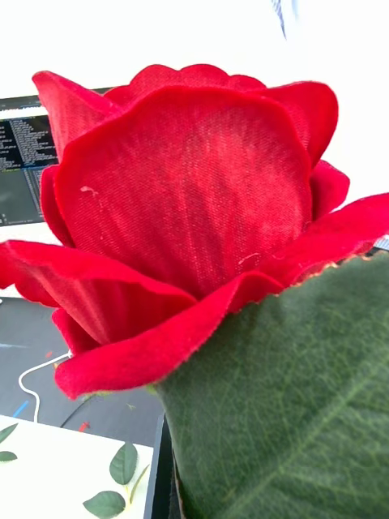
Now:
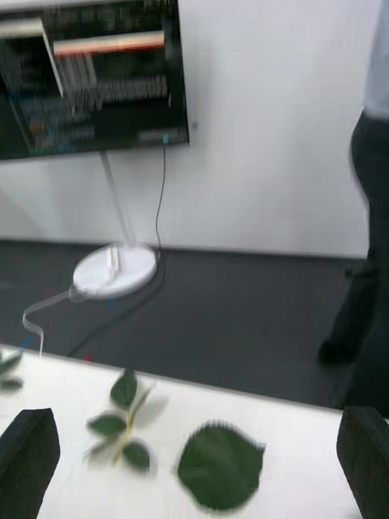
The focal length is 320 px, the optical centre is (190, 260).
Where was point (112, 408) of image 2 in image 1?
[110, 484]
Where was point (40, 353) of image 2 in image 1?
[34, 420]
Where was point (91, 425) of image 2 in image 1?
[87, 504]
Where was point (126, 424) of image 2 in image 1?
[125, 503]
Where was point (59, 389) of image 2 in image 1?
[55, 462]
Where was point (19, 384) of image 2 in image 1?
[13, 457]
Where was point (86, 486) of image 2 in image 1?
out of view
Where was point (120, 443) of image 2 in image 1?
out of view
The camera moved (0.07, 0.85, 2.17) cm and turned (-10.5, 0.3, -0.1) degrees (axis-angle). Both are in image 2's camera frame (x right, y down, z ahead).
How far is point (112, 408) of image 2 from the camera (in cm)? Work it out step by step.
Match in image 1: (110, 484)
Lens distortion: small
With the camera's turn undone = (110, 484) rotated by (10.5, -0.3, 0.1) degrees = (116, 406)
Parallax in x = 116 - 112 = 4 px, too small to triangulate
Depth by eye ≈ 45.7 cm
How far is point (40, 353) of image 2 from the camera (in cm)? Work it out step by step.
Match in image 1: (34, 420)
Lens distortion: small
With the camera's turn undone = (34, 420) rotated by (10.5, -0.3, 0.1) degrees = (43, 352)
Parallax in x = 43 - 40 = 3 px, too small to triangulate
Depth by eye ≈ 159.4 cm
